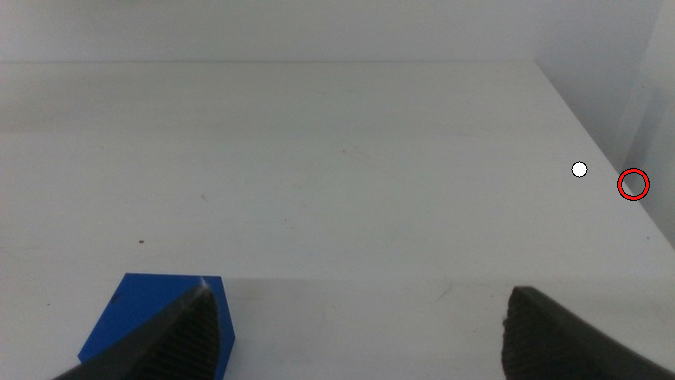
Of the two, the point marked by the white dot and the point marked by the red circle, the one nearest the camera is the point marked by the white dot.
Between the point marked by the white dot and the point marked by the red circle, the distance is 30 centimetres.
